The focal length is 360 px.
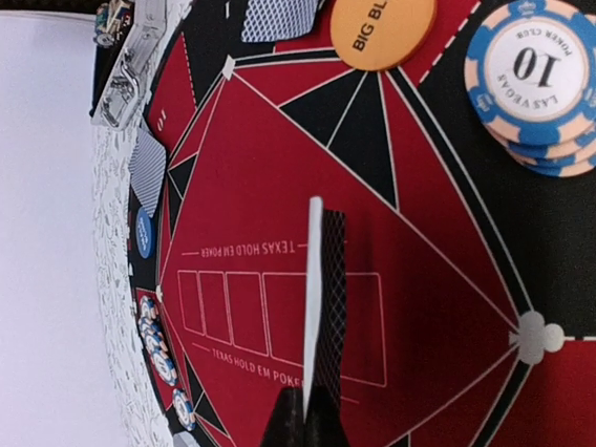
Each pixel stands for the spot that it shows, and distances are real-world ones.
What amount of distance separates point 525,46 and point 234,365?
0.213 m

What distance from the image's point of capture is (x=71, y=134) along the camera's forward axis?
547 millimetres

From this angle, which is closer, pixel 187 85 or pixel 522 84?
pixel 522 84

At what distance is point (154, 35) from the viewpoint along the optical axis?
296 millimetres

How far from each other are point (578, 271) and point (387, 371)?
0.255 ft

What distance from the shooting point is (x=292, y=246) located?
0.533ft

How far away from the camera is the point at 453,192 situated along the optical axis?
0.343 ft

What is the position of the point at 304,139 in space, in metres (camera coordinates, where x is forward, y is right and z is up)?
(0.154, 0.003, 0.037)

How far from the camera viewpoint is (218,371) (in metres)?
0.224

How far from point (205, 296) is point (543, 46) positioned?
0.224 meters

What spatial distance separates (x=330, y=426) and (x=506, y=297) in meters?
0.063

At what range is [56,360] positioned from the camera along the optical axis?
0.493 m

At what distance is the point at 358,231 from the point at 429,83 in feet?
0.196

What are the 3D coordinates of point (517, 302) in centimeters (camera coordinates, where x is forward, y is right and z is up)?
(8.9, 6.4, -2.3)

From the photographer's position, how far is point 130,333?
1.319 feet

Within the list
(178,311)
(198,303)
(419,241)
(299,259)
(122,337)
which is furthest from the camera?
(122,337)

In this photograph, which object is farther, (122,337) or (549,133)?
(122,337)

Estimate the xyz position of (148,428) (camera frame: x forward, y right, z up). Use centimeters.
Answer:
(40.5, -20.4, -28.0)

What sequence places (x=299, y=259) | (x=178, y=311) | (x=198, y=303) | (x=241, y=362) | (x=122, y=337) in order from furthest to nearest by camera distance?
(x=122, y=337) → (x=178, y=311) → (x=198, y=303) → (x=241, y=362) → (x=299, y=259)

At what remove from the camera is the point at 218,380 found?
0.224 metres

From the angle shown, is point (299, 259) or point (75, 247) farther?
point (75, 247)

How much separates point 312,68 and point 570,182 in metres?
0.114

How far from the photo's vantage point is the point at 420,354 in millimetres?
114
